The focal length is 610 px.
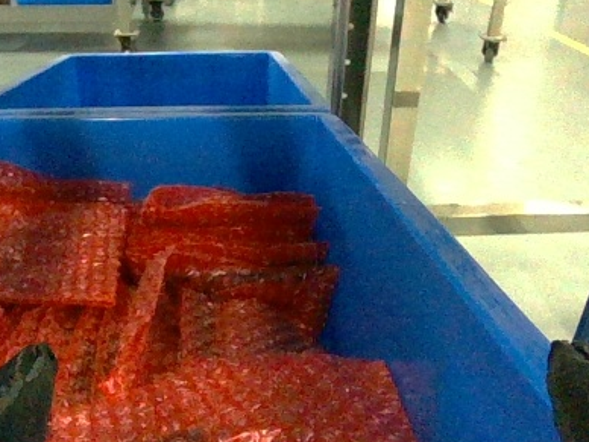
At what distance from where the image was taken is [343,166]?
1.420ft

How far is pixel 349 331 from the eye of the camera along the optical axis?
0.409 meters

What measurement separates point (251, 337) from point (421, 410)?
141mm

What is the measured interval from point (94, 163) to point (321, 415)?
350mm

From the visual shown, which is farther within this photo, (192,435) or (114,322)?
(114,322)

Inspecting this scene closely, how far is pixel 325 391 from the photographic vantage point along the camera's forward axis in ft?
0.920

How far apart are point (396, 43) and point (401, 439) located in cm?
64.8

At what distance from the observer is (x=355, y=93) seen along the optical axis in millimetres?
845

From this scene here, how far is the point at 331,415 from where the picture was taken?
0.873 feet

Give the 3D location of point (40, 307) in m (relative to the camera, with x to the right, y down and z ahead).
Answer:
(-0.156, 0.053, 0.361)

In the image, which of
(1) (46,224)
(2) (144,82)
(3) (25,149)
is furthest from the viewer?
(2) (144,82)

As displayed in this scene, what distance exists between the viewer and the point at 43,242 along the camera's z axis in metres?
0.419

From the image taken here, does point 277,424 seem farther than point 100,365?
No

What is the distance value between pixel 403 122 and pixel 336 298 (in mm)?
464

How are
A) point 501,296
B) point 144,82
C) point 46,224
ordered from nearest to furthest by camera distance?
point 501,296, point 46,224, point 144,82

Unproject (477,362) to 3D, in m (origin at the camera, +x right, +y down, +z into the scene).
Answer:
(0.065, 0.051, 0.224)

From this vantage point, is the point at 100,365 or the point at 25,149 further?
the point at 25,149

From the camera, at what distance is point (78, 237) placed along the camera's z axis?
42.4 centimetres

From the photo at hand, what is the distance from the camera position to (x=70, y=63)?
930mm

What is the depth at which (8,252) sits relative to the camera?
1.347ft

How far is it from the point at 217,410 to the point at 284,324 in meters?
0.176

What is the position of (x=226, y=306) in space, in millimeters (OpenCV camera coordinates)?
(-47, 60, 422)

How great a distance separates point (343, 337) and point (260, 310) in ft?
0.201
